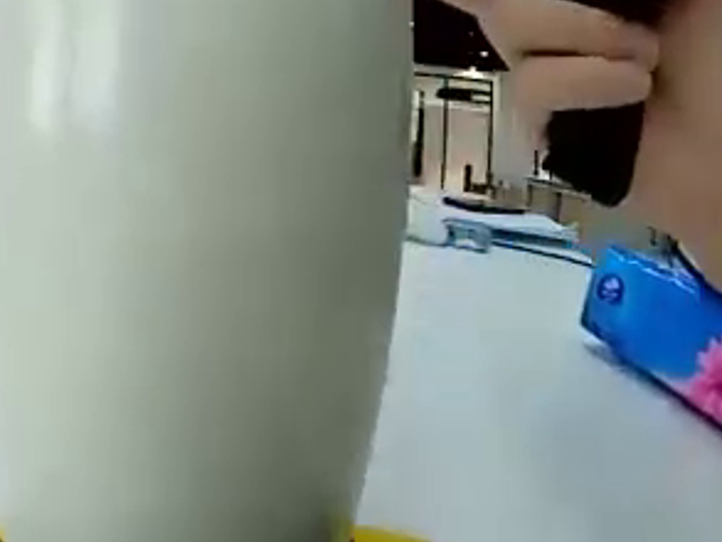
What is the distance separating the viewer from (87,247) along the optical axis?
46 millimetres

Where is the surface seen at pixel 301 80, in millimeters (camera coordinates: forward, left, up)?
(51, 5, 19)

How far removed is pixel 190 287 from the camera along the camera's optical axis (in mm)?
49

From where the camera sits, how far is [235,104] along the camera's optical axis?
1.88 inches

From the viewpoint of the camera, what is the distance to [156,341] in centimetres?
4.9

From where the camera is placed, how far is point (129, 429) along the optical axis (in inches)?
1.98

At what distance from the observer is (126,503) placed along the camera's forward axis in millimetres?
52

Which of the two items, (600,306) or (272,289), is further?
(600,306)

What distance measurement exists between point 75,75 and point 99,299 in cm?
2.3

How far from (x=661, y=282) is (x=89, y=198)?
0.925ft

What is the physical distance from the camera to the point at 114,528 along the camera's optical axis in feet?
0.174

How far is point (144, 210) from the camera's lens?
4.6cm

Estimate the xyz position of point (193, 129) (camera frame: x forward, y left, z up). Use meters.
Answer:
(0.046, 0.015, 0.014)

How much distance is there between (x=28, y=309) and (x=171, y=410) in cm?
1.9

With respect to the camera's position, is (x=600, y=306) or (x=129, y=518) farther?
(x=600, y=306)

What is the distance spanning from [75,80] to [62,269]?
19 millimetres

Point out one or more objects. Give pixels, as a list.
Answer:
- water cup [178, 171]
